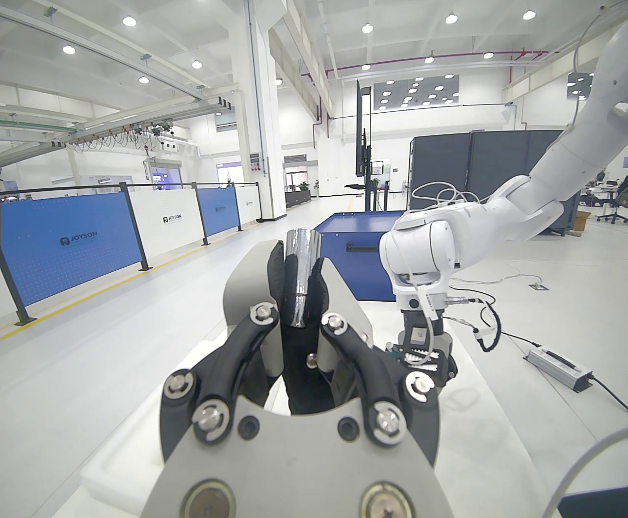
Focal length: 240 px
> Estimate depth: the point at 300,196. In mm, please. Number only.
8379
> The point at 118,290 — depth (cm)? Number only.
262.4
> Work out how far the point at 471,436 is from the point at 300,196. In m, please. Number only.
8.481
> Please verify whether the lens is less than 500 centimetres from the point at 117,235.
Yes.
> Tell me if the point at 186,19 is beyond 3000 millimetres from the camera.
Yes.
